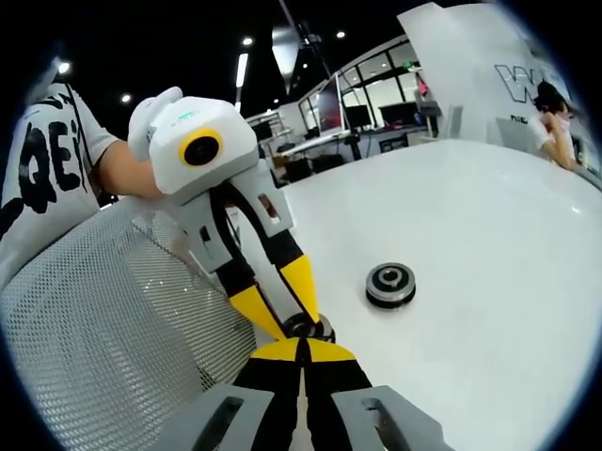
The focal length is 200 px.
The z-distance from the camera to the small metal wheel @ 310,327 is 13.3 cm.
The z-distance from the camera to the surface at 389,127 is 174.0 cm.
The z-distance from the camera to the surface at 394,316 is 13.6 cm.
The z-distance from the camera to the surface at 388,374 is 9.8 cm.
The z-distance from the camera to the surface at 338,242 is 24.8 cm.
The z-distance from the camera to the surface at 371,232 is 24.4 cm.
